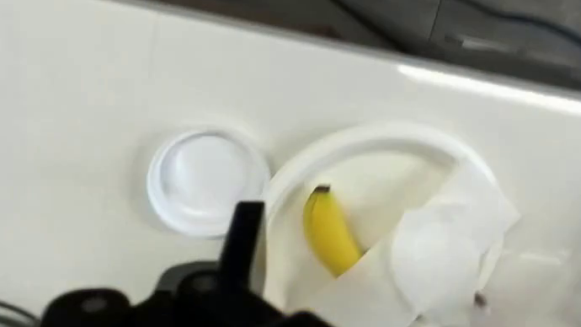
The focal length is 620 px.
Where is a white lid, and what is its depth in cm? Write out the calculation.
Location: (206, 168)
Edge pixels: (161, 219), (245, 140)
Size in pixels = sqrt((245 - 161)^2 + (219 - 140)^2) = 115 px
Actual size: about 8.6 cm
Distance from the camera = focal length * actual size / size in pixels = 620 * 8.6 / 115 = 46.4 cm
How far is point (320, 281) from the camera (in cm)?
50.7
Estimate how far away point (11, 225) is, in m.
0.461
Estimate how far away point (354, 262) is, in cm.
48.6
